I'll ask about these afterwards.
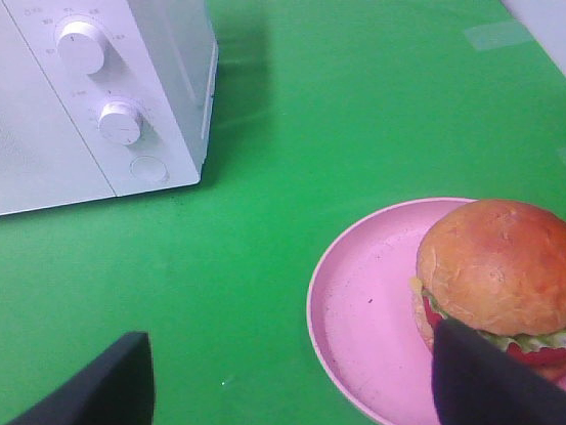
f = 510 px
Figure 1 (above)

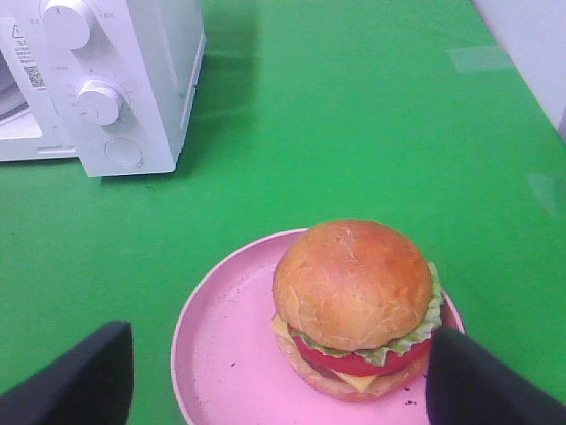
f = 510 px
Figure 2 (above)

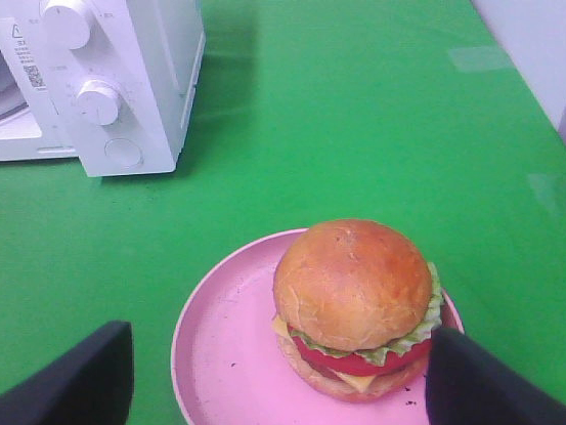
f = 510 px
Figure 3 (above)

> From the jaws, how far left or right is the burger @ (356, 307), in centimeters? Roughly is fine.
Right: 5 cm.
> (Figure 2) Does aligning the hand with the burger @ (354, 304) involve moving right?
Yes.
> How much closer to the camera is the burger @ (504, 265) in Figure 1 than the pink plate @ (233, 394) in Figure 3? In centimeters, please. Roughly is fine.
9 cm.
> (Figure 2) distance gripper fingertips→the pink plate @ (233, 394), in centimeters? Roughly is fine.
28 cm.
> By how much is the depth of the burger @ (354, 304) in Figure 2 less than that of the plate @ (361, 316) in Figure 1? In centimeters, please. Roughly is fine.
7 cm.
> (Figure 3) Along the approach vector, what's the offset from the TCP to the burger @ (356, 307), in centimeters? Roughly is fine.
18 cm.
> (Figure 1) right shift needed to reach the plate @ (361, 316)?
Yes.
